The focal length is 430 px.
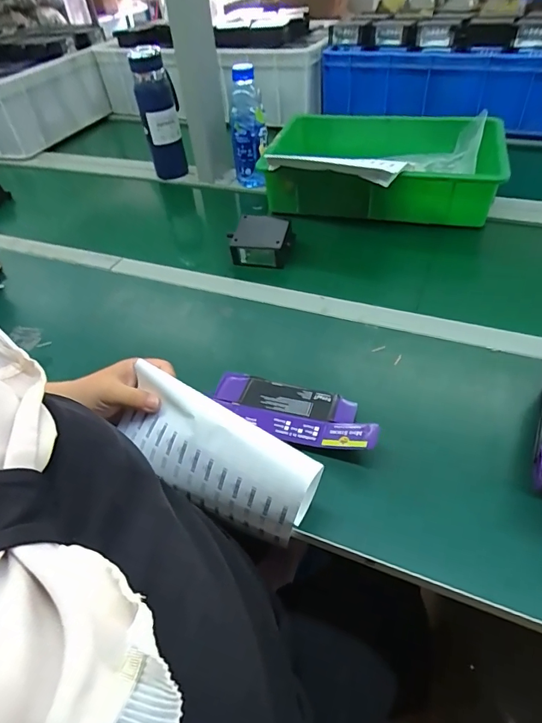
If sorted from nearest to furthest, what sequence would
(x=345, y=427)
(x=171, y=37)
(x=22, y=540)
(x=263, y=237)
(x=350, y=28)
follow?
(x=22, y=540), (x=345, y=427), (x=263, y=237), (x=171, y=37), (x=350, y=28)

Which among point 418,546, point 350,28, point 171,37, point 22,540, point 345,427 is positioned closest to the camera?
point 22,540

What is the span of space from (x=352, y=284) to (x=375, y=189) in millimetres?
167

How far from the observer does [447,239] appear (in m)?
0.756

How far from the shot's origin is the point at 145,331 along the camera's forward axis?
2.481 ft

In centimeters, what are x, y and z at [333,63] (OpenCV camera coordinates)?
(14.9, -71.0, 103.8)

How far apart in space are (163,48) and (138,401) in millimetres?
806

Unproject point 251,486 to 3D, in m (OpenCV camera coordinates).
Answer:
(-0.017, 0.109, 0.378)

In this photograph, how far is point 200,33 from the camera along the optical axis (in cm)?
83.9

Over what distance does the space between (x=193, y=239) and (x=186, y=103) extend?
293 millimetres

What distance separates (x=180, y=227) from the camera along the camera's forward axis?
42.51 inches

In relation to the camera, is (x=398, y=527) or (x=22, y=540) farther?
(x=398, y=527)

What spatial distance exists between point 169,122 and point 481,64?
0.673 m

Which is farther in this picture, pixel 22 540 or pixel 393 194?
pixel 393 194

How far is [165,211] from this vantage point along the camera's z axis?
1063 mm

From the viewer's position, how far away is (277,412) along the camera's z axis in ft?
1.575

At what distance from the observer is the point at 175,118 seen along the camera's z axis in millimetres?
923

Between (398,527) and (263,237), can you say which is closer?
(398,527)

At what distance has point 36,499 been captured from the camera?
0.713 ft

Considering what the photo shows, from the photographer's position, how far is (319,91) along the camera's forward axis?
1145mm

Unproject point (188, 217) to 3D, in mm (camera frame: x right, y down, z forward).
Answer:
(-199, -347, 1054)

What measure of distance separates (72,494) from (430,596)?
0.529 metres

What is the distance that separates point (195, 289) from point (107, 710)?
574mm
